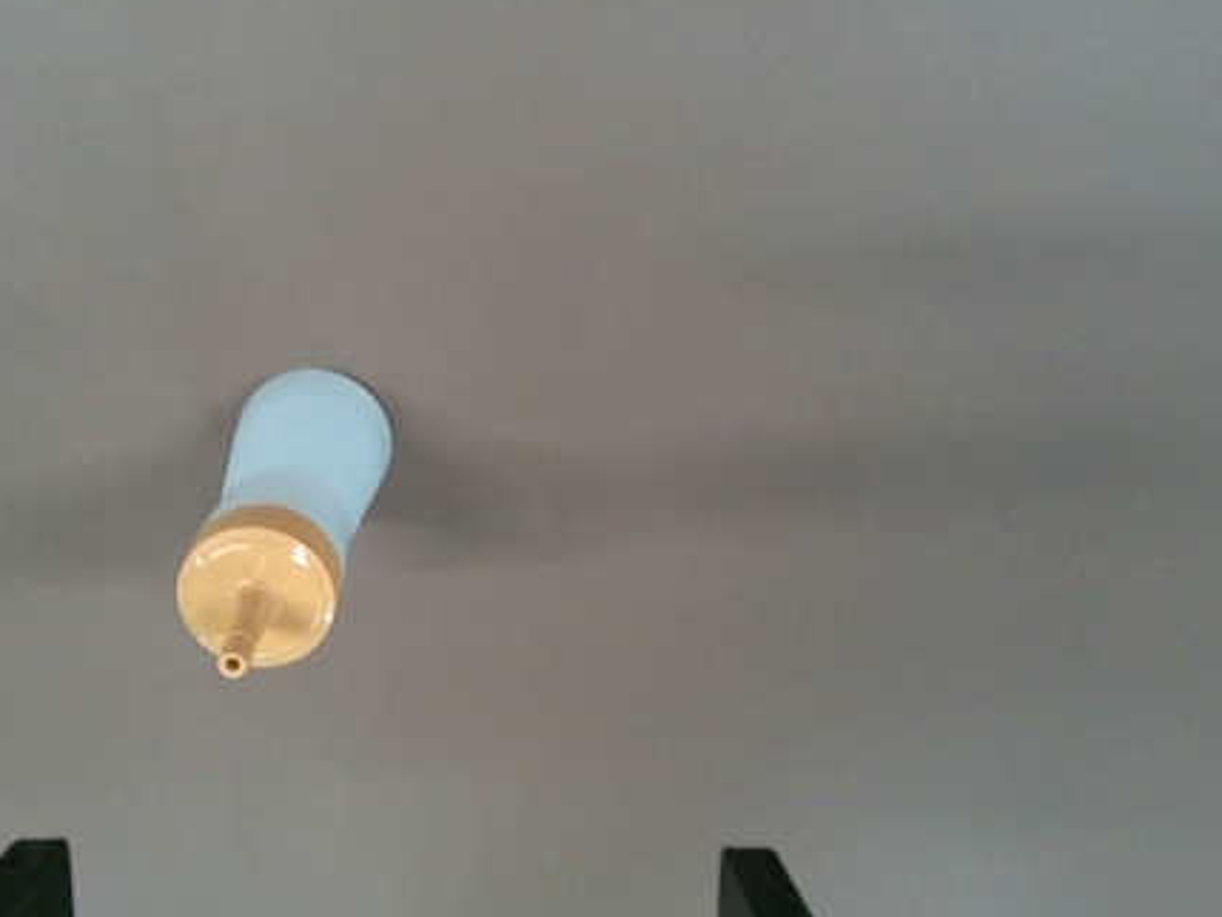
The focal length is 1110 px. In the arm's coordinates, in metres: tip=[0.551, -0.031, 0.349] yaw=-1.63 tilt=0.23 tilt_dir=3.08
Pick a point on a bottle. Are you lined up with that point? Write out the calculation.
Bottle: at (289, 542)
Going straight down, the gripper lands at: (444, 337)
Gap right in the picture ≈ -0.048 m
Gap up in the picture ≈ -0.032 m
Picture right, in the arm's axes = (cos(yaw), sin(yaw)) = (cos(-1.63), sin(-1.63)) = (-0.059, -0.998)
Picture up, in the arm's axes = (-sin(yaw), cos(yaw)) = (0.998, -0.059)
Move = gap right * picture right + gap up * picture up = -0.048 * (-0.059, -0.998) + (-0.032) * (0.998, -0.059) = (-0.029, 0.050) m
New position = tip + move = (0.551, -0.031) + (-0.029, 0.050) = (0.522, 0.019) m
Length of the move = sqrt((-0.029)^2 + 0.050^2) = 0.058 m
Lined up (within 0.02 m)? 0.058 >= 0.02, so no
